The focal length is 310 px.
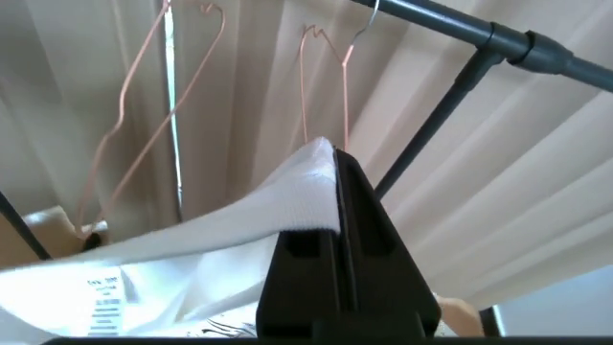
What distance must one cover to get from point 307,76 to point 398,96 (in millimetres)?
187

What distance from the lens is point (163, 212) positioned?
1.03 metres

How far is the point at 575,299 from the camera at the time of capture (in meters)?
1.09

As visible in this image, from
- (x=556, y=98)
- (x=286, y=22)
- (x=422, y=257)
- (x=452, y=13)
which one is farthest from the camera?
(x=422, y=257)

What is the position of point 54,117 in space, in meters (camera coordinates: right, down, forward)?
(-0.622, -0.135, 0.755)

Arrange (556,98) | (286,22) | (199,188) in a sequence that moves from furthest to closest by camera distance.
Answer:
1. (199,188)
2. (556,98)
3. (286,22)

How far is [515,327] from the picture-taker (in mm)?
1278

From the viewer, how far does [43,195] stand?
108.2 cm

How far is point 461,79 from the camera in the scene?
0.33 meters

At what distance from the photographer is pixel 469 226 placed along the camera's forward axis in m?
0.95

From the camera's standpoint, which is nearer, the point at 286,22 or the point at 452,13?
the point at 452,13

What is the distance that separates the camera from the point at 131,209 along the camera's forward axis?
1.06 metres

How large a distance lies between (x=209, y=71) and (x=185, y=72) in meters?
0.04

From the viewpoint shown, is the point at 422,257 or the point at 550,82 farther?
the point at 422,257

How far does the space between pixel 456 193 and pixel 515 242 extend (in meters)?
0.37

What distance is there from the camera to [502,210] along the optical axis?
34.27 inches

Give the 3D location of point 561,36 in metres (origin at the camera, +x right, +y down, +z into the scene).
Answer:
(0.397, -0.211, 0.481)

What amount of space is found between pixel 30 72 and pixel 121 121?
0.630 feet

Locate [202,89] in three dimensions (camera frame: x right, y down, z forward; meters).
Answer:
(-0.213, -0.170, 0.636)

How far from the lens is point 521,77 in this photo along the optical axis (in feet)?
1.78

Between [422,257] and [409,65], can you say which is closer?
[409,65]

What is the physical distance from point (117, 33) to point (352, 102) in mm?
475

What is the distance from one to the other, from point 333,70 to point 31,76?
0.65 meters
